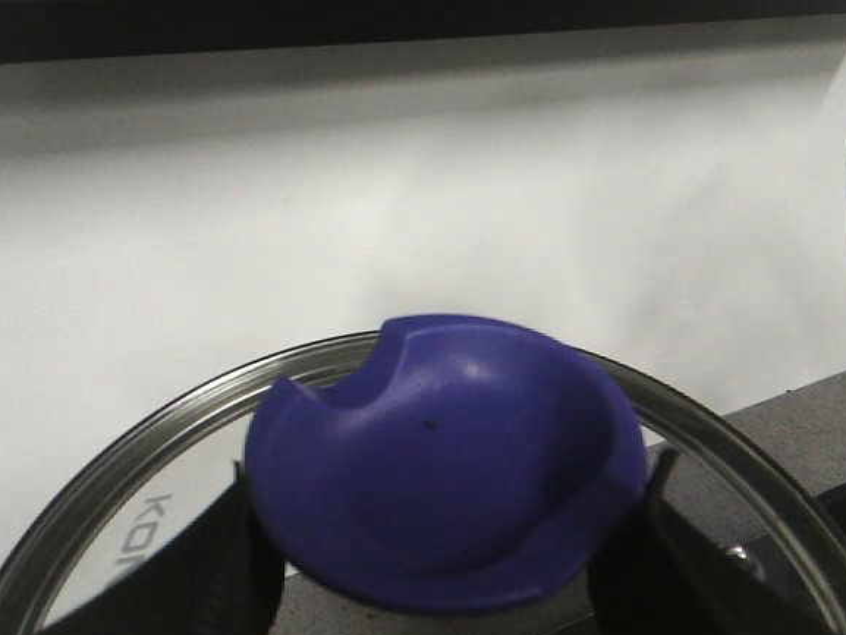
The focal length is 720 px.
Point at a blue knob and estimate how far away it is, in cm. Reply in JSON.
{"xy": [452, 478], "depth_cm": 11.4}
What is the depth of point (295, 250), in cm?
33.1
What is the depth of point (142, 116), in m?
0.28
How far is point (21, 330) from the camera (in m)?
0.29
